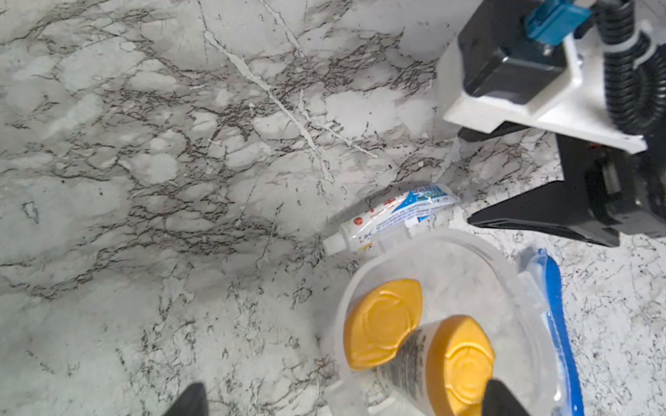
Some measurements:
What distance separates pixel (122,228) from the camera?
about 27.9 cm
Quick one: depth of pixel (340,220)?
about 30.0 cm
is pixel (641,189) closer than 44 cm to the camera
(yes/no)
yes
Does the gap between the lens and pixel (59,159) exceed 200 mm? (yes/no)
yes
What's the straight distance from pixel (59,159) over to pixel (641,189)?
about 33.6 cm
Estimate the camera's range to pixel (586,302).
about 30.8 cm
